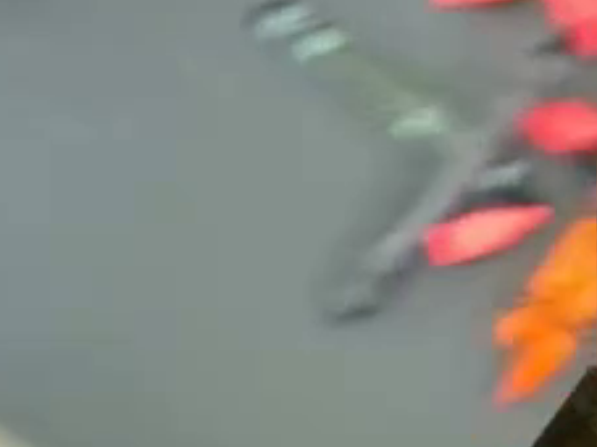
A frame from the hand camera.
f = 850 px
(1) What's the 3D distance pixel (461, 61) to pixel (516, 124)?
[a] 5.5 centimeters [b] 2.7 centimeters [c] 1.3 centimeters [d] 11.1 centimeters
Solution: b
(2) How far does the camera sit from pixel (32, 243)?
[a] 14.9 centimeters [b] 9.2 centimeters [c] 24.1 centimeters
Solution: c
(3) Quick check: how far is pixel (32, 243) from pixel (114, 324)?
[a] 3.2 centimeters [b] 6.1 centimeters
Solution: a
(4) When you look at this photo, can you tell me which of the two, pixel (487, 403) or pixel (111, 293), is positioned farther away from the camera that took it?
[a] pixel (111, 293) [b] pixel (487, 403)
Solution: a
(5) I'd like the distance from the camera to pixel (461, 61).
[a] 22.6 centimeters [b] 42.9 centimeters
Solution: a
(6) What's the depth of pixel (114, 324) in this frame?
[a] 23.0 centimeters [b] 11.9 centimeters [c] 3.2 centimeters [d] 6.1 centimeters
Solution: a
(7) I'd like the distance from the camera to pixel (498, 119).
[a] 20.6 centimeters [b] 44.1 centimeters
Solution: a
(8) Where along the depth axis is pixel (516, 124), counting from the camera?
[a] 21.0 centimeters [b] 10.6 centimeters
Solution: a
